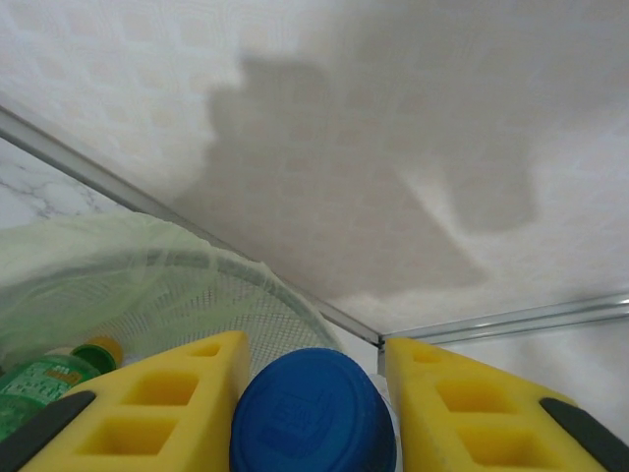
Need to know the nearer one: the point at (23, 280) or the point at (472, 306). Answer in a sentence. Depth-wise, of the point at (23, 280) and the point at (472, 306), the nearer is the point at (23, 280).
The point at (379, 142) or the point at (345, 366), farther from camera? Answer in a sentence. For the point at (379, 142) versus the point at (345, 366), the deeper object is the point at (379, 142).
Which is the far one, the point at (228, 233) or the point at (423, 405)? Answer in a sentence. Looking at the point at (228, 233) and the point at (423, 405), the one further back is the point at (228, 233).
please estimate depth for the point at (364, 318)
Use meters. Answer in a sentence. The scene depth at the point at (364, 318) is 0.770 m.
